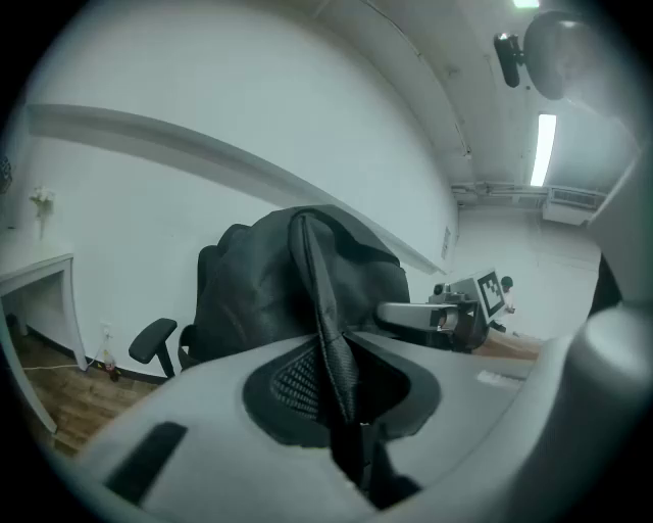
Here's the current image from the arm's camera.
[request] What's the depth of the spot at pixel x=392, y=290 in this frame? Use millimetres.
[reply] 174
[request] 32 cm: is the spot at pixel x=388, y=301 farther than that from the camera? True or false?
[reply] False.
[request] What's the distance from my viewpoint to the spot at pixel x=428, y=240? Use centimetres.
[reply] 186
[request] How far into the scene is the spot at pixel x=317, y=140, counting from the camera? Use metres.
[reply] 0.77
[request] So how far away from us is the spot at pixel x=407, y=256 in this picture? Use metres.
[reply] 1.95
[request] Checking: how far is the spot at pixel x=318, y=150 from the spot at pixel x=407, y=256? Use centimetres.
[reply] 173
